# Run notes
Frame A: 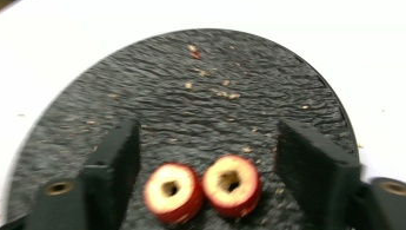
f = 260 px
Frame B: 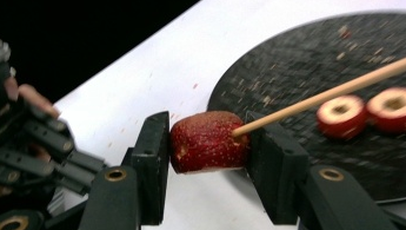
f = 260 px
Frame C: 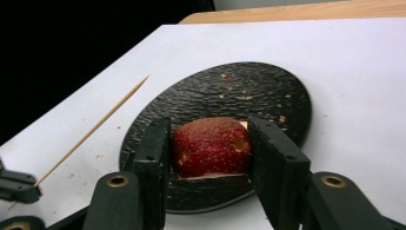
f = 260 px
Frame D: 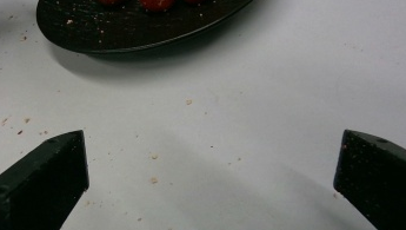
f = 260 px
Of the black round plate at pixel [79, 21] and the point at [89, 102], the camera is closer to the point at [89, 102].
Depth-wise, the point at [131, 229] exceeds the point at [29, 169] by 5.6 centimetres.
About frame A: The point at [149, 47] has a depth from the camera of 21.4 centimetres.
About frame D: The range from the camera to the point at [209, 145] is 13.7 centimetres.
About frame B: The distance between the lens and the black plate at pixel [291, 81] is 25.1 centimetres.
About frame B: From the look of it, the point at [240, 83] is 27.1 centimetres from the camera.
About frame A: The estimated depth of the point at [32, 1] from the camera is 38.7 centimetres.
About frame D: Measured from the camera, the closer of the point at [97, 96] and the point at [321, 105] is the point at [321, 105].
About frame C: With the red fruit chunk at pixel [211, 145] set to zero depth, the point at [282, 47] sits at 27.2 centimetres.
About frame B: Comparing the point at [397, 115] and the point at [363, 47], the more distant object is the point at [363, 47].
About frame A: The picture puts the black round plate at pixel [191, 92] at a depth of 18.8 centimetres.
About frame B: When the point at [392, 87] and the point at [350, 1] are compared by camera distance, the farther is the point at [350, 1].
